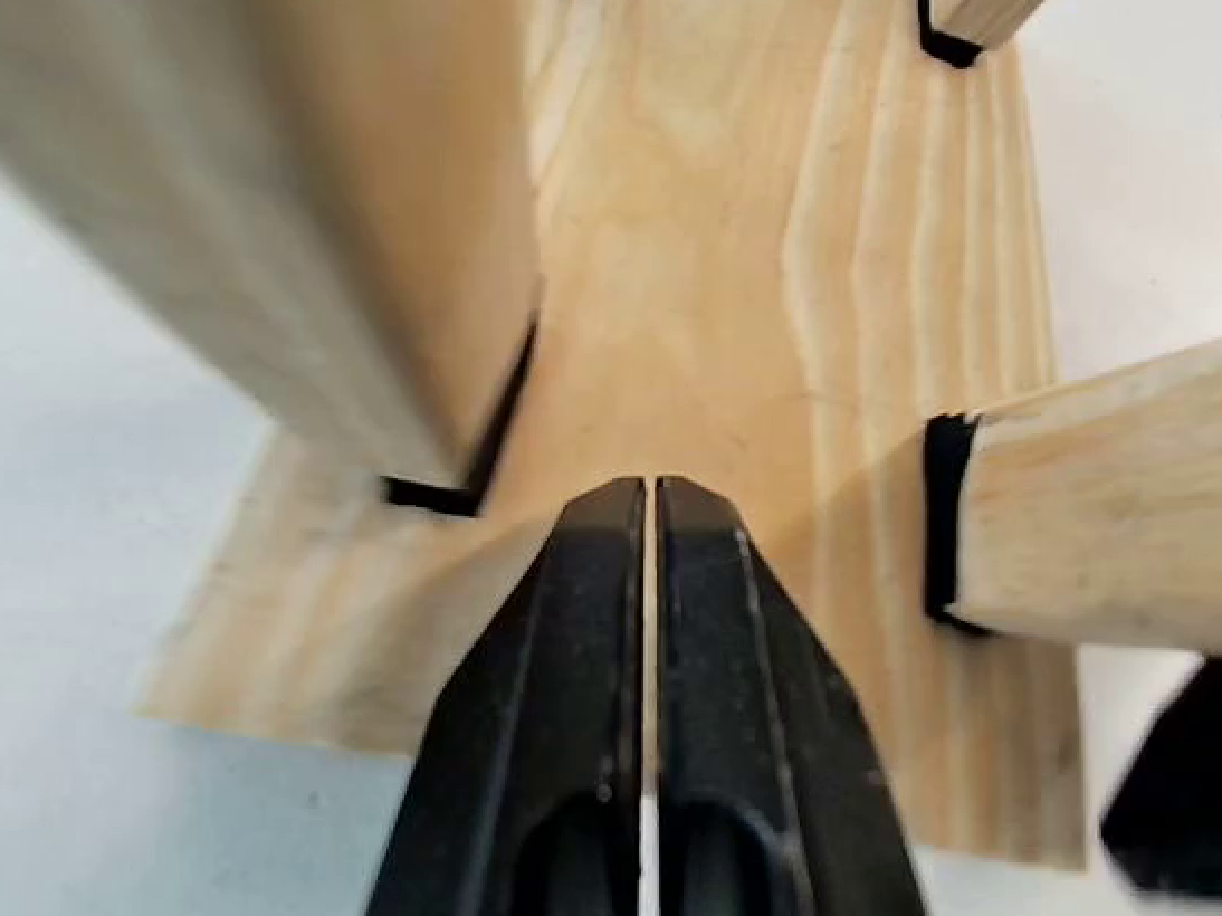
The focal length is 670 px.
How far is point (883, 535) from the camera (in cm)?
11.9
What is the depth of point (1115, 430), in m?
0.10
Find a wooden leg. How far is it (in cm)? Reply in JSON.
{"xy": [1144, 501], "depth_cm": 9.3}
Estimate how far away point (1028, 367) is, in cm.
14.4
